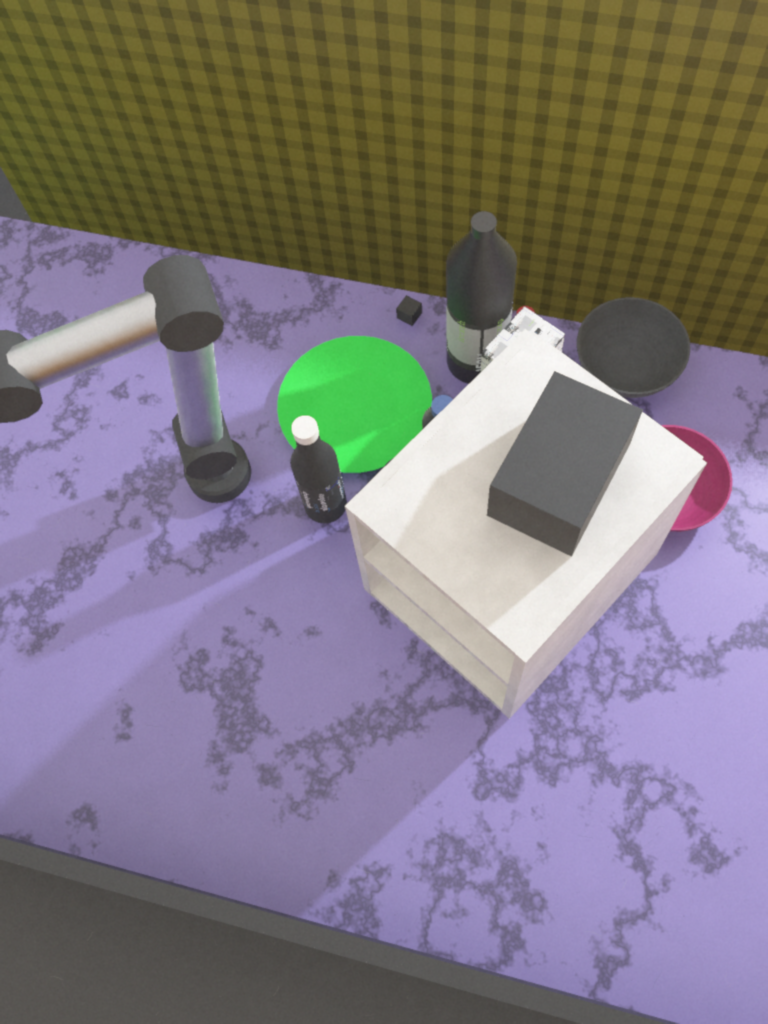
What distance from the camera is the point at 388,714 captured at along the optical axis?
4.305ft

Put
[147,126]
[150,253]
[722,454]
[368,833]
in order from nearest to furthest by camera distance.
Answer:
[368,833]
[722,454]
[150,253]
[147,126]

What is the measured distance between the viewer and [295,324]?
1545mm

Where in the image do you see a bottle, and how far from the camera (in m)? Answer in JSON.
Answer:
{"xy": [317, 473], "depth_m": 1.280}

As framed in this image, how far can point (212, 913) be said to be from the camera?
1.022 m

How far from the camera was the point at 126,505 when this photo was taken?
1446 millimetres

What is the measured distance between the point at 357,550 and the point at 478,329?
0.347 meters

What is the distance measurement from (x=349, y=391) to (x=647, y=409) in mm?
425

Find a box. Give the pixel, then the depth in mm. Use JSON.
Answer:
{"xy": [562, 462], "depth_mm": 1033}

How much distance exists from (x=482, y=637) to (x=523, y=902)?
322 mm

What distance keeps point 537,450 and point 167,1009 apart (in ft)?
4.846

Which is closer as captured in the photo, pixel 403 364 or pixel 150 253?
pixel 403 364

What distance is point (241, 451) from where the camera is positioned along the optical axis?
142.9 cm

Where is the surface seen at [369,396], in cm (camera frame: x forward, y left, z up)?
(148.6, 2.1, 16.7)

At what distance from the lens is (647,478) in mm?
1108

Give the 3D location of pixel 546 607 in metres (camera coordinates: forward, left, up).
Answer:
(1.059, -0.167, -0.098)

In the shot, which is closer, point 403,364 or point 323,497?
point 323,497

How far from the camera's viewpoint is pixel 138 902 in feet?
6.677

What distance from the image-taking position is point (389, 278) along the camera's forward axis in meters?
2.039
